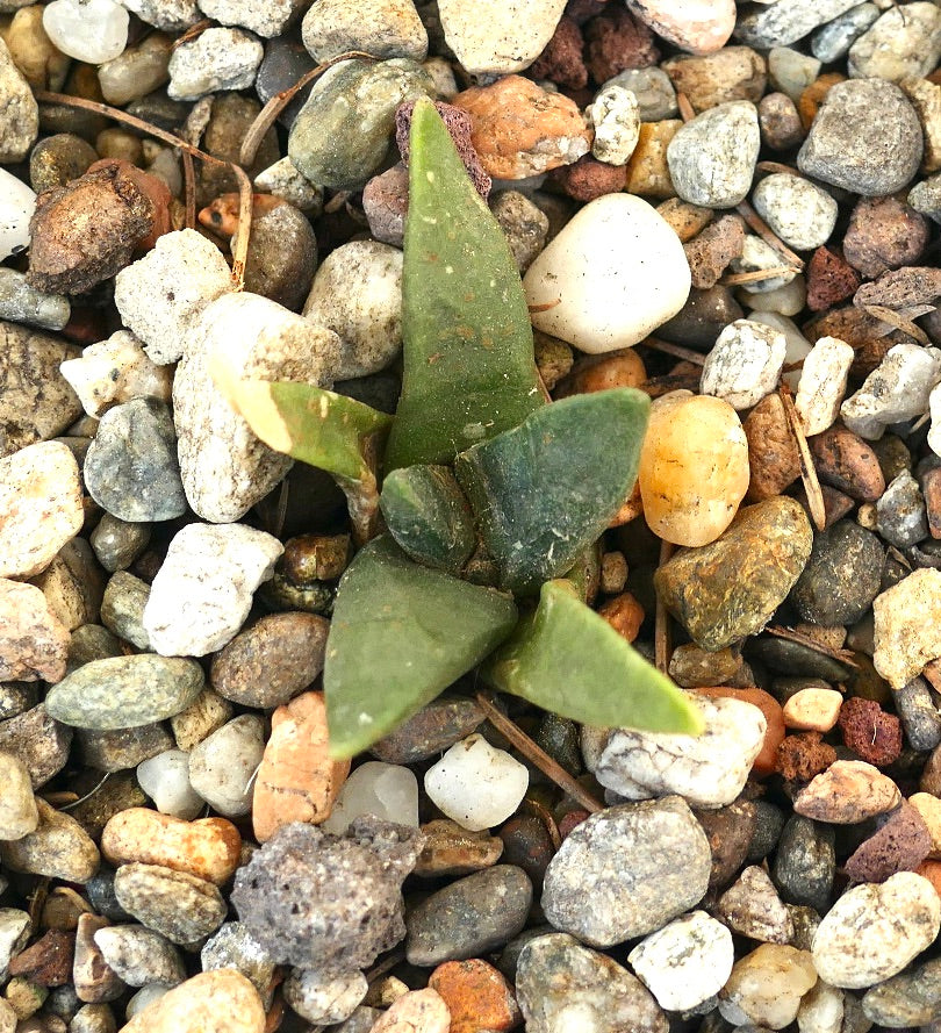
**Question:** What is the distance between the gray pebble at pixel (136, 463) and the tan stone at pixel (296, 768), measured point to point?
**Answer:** 2.9 centimeters.

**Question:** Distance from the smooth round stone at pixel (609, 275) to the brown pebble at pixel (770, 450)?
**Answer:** 2.1 centimeters.

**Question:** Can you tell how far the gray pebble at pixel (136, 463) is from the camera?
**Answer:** 13.8 centimeters.

